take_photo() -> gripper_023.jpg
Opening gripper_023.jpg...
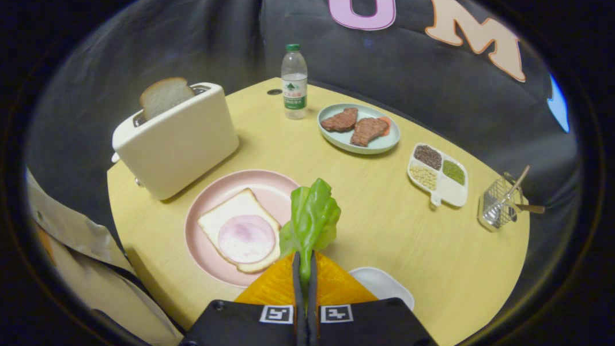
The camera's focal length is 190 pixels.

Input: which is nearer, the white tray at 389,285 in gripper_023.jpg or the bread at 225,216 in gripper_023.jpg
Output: the white tray
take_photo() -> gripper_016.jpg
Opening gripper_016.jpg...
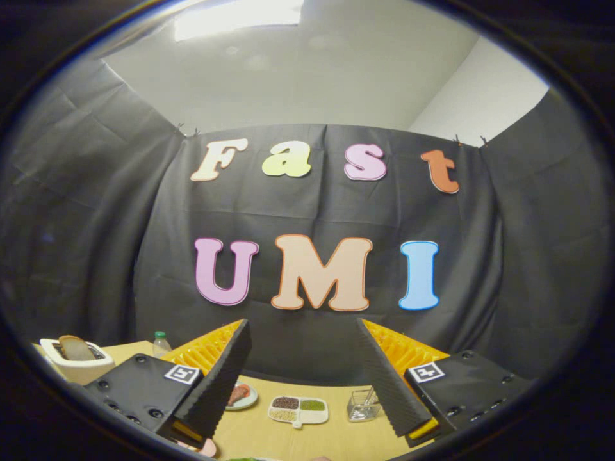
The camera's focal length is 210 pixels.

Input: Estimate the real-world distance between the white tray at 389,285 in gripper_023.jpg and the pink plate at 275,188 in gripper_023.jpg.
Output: 25.3 centimeters
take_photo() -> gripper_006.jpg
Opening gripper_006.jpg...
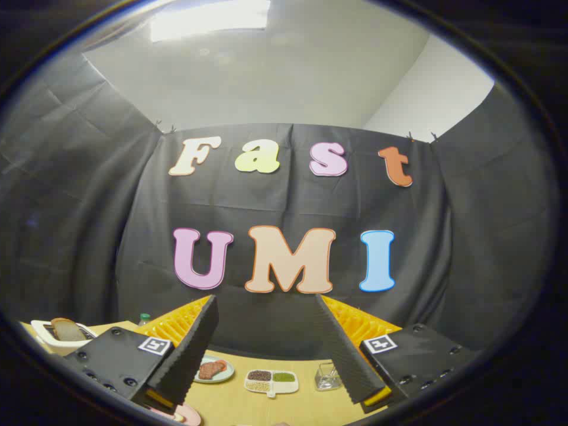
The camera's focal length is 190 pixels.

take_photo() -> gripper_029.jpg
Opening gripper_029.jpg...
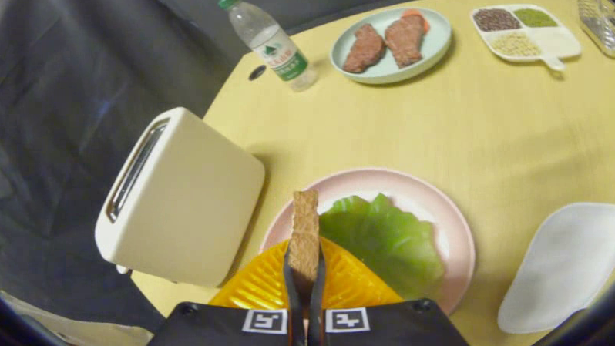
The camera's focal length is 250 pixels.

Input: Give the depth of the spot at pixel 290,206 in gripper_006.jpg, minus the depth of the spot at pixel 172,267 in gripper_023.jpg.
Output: 54.1 centimeters
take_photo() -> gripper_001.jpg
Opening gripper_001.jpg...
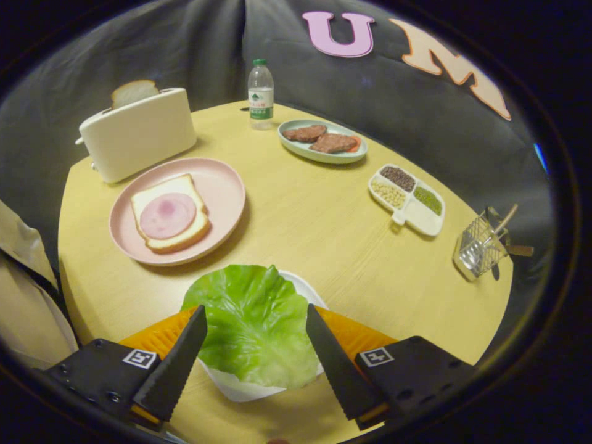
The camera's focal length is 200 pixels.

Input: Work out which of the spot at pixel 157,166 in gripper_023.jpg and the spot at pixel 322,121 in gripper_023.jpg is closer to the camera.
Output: the spot at pixel 157,166 in gripper_023.jpg
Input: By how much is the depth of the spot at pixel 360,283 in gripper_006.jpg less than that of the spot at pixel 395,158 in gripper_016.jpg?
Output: 14.8 centimeters
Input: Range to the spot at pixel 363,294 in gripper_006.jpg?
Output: 61.4 centimeters
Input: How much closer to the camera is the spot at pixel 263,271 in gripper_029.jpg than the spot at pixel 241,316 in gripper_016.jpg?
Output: 57.0 centimeters
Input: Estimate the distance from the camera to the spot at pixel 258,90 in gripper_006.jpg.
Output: 160.7 centimeters
